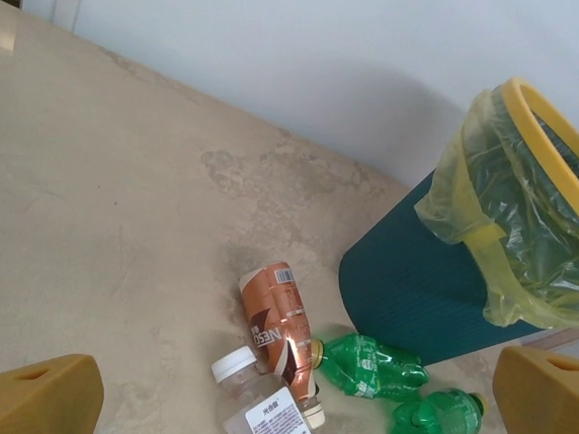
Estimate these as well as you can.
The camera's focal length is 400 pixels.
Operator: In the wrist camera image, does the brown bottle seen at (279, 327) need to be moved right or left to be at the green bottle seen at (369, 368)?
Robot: right
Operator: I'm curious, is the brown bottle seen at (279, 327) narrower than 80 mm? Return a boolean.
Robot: True
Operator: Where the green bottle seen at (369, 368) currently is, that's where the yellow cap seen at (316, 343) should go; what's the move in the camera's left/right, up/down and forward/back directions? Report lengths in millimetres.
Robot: right: 61, down: 32, forward: 11
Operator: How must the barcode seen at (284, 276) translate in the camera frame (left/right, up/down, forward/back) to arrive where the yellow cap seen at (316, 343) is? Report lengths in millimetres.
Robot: right: 34, down: 76, forward: 21
